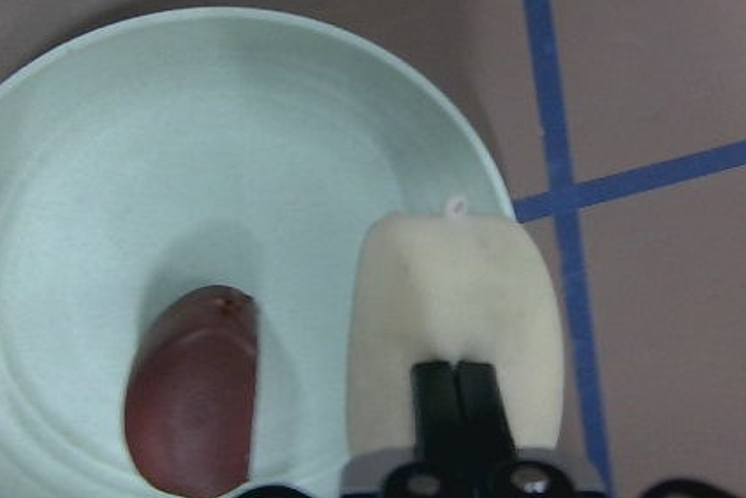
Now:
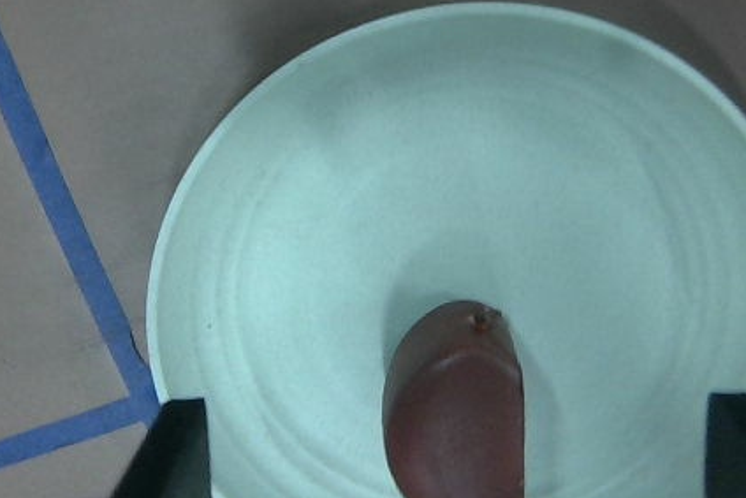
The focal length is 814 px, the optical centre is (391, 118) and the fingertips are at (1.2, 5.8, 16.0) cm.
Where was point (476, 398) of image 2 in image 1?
[213, 374]
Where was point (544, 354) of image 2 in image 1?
[291, 340]
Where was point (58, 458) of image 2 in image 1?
out of view
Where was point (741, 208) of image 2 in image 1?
[471, 212]
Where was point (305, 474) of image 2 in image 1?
[47, 450]
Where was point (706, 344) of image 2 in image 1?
[437, 334]
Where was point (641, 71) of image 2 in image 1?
[391, 85]
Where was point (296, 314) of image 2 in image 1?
[52, 293]
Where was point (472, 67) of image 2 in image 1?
[243, 68]
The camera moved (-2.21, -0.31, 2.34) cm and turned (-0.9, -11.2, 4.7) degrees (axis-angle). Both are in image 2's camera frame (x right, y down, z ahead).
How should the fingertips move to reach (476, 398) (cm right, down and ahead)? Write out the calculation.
In image 1: (213, 374)
Lens distortion: small
Corrected for the turn = (213, 374) rotated by (0.9, 11.2, -4.7) degrees = (396, 362)
Disparity in x = 396 - 476 = -80 px
Pixels from centre = 396 - 391 = 5 px
Depth = (focal length * move right - pixels from centre * move ahead) / disparity = (814 * (-2.21) - 5 * 2.34) / (-80) = (-1798.94 - 11.7) / (-80) = -1810.64 / (-80) = 22.6 cm
Right of the camera = (x - centre x) * depth / focal length = (476 - 391) * 22.6 / 814 = 2.4 cm
Down from the camera = (y - centre y) * depth / focal length = (398 - 118) * 22.6 / 814 = 7.8 cm
From the fingertips = (right, down, depth) - fingertips = (2.4, 7.8, 22.6) - (1.2, 5.8, 16.0) = (1.2, 2.0, 6.6) cm
Is that point where the fingertips would close? no
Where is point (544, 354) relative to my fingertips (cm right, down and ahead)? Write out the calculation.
In image 1: (291, 340)
Lens distortion: small
Corrected for the turn = (291, 340) rotated by (0.9, 11.2, -4.7) degrees = (469, 327)
Disparity in x = 469 - 544 = -75 px
Pixels from centre = 469 - 391 = 78 px
Depth = (focal length * move right - pixels from centre * move ahead) / disparity = (814 * (-2.21) - 78 * 2.34) / (-75) = (-1798.94 - 182.52) / (-75) = -1981.46 / (-75) = 26.4 cm
Right of the camera = (x - centre x) * depth / focal length = (544 - 391) * 26.4 / 814 = 5.0 cm
Down from the camera = (y - centre y) * depth / focal length = (354 - 118) * 26.4 / 814 = 7.7 cm
From the fingertips = (right, down, depth) - fingertips = (5.0, 7.7, 26.4) - (1.2, 5.8, 16.0) = (3.8, 1.9, 10.4) cm
Is that point where the fingertips would close? no
